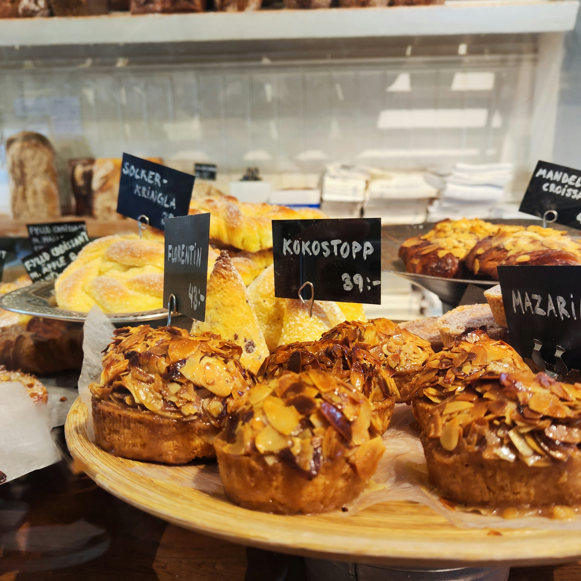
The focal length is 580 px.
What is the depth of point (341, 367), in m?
0.311
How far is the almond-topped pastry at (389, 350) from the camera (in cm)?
34.6
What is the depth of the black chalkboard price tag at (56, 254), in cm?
58.4
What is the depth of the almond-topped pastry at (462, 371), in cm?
30.3
